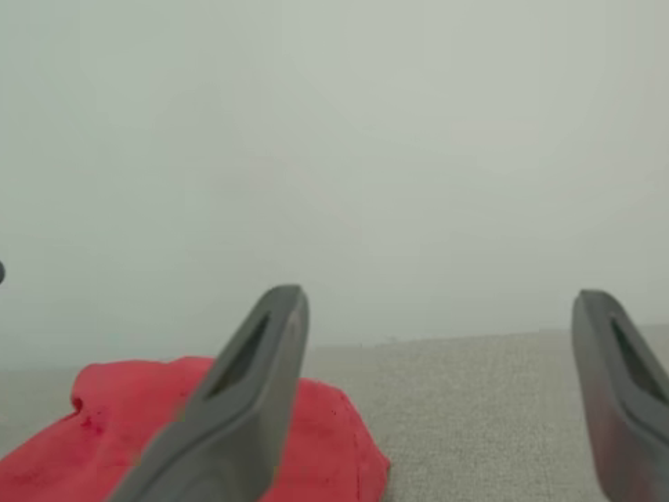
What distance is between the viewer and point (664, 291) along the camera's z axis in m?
0.60

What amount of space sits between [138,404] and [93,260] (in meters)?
0.53

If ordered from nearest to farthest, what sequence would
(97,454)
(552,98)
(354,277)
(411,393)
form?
(97,454) → (411,393) → (552,98) → (354,277)

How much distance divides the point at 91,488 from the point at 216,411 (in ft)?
0.51

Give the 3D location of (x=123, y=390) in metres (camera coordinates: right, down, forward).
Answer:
(-0.067, 0.045, 0.239)

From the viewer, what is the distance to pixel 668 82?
52.9 centimetres

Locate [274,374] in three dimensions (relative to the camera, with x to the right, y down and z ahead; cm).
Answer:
(-0.8, 1.6, 9.3)

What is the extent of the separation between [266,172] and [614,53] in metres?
0.33

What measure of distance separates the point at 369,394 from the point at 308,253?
27.8 cm

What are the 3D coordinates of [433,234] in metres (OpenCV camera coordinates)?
(0.092, -0.015, 0.633)

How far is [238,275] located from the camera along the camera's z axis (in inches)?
27.49

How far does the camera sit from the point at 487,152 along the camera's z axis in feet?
1.94

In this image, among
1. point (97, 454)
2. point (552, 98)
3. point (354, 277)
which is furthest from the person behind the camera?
point (354, 277)

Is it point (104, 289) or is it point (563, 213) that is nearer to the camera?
point (563, 213)

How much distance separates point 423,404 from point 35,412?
0.24 m

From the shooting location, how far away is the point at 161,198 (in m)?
0.69

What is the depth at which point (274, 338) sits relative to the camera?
0.323 feet

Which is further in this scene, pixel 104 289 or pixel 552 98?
pixel 104 289

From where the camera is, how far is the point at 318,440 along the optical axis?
0.900ft

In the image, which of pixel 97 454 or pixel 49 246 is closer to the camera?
pixel 97 454

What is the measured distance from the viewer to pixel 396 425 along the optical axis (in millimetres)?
372

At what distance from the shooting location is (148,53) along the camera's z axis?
0.64 meters

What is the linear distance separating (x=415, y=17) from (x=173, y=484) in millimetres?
540
